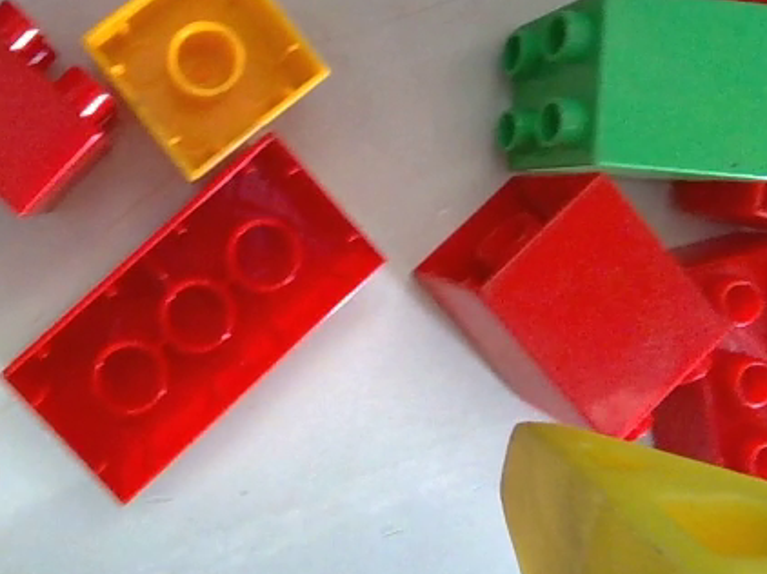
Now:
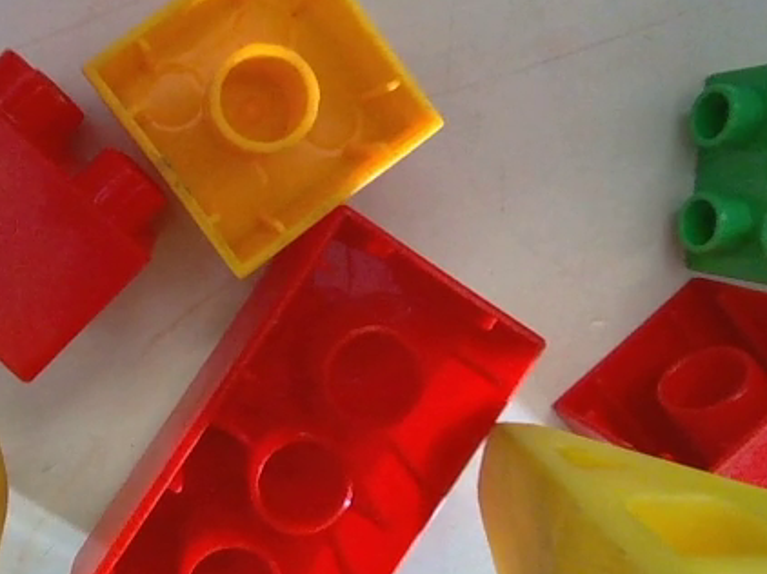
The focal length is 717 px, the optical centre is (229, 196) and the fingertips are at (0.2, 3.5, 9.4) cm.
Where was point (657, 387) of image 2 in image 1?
[478, 247]
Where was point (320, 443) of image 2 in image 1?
[217, 291]
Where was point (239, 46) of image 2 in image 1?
[188, 23]
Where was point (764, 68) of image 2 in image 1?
[545, 16]
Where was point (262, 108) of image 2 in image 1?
[205, 65]
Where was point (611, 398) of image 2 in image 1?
[452, 260]
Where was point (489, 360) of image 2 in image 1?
[351, 242]
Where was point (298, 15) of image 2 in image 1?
[229, 3]
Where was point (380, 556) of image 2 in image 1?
[244, 376]
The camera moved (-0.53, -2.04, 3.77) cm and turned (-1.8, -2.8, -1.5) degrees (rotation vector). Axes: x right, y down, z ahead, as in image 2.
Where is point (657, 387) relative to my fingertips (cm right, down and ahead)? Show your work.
Match in image 1: (478, 247)
Lens distortion: small
Corrected for the turn = (478, 247) rotated by (1.8, 2.8, 1.5) degrees = (516, 232)
Disparity in y = 232 - 387 = -155 px
Pixels from centre = 232 - 196 = 36 px
Depth = (focal length × move down - pixels from centre × move ahead) / disparity = (717 × (-2.04) - 36 × 3.77) / (-155) = (-1462.68 - 135.72) / (-155) = -1598.4 / (-155) = 10.3 cm
Right of the camera = (x - centre x) × depth / focal length = (657 - 229) × 10.3 / 717 = 6.1 cm
Down from the camera = (y - centre y) × depth / focal length = (387 - 196) × 10.3 / 717 = 2.7 cm
Offset = (right, down, depth) - fingertips = (6.1, 2.7, 10.3) - (0.2, 3.5, 9.4) = (5.9, -0.8, 0.9) cm
Would the fingertips close on that exact spot? no
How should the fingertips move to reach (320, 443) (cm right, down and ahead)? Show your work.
Match in image 1: (217, 291)
Lens distortion: small
Corrected for the turn = (217, 291) rotated by (1.8, 2.8, 1.5) degrees = (250, 268)
Disparity in y = 268 - 443 = -175 px
Pixels from centre = 268 - 196 = 72 px
Depth = (focal length × move down - pixels from centre × move ahead) / disparity = (717 × (-2.04) - 72 × 3.77) / (-175) = (-1462.68 - 271.44) / (-175) = -1734.12 / (-175) = 9.9 cm
Right of the camera = (x - centre x) × depth / focal length = (320 - 229) × 9.9 / 717 = 1.3 cm
Down from the camera = (y - centre y) × depth / focal length = (443 - 196) × 9.9 / 717 = 3.4 cm
Offset = (right, down, depth) - fingertips = (1.3, 3.4, 9.9) - (0.2, 3.5, 9.4) = (1.1, -0.1, 0.5) cm
Would the fingertips close on that exact spot? maybe
